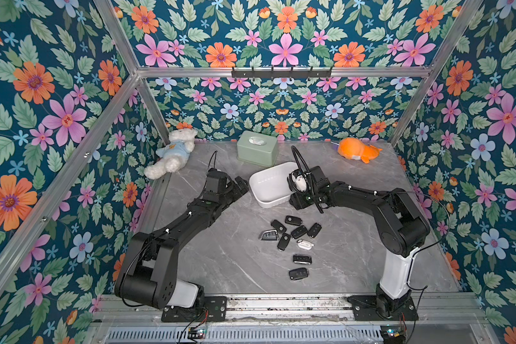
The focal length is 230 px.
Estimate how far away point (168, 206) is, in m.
1.00
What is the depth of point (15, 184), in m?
0.52
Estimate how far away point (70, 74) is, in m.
0.67
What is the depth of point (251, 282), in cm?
81.0
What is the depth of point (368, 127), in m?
1.20
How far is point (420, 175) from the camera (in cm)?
105.4
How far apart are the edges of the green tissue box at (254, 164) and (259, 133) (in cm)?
14.7
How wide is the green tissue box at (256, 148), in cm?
19.6
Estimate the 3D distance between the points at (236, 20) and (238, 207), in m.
0.70
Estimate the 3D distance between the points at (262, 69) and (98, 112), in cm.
60.3
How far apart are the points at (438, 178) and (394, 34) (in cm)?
58.5
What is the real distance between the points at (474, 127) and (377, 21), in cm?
48.7
